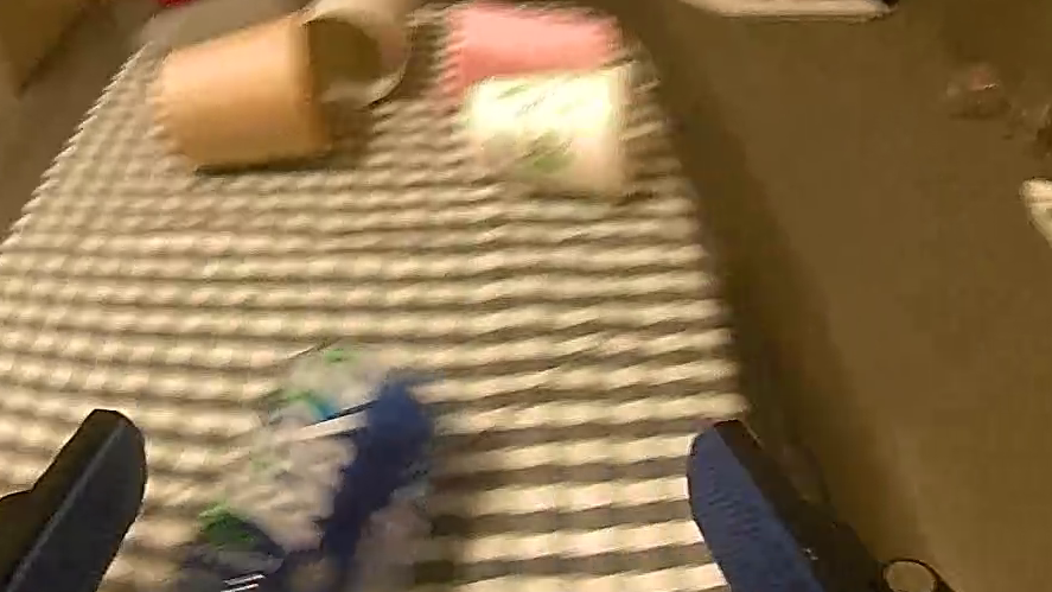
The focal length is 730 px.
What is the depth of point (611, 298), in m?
0.333
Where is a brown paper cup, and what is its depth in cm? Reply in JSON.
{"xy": [231, 103], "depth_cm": 39.2}
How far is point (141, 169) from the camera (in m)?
0.445
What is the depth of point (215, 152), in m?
0.412
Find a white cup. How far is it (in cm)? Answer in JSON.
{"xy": [357, 18], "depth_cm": 44.7}
